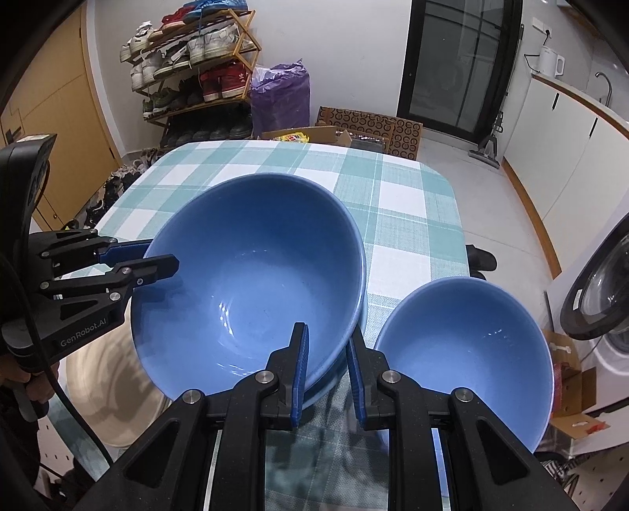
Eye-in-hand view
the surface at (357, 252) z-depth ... 14 cm
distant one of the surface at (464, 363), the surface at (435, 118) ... The surface at (435, 118)
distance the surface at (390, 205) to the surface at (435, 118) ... 163 cm
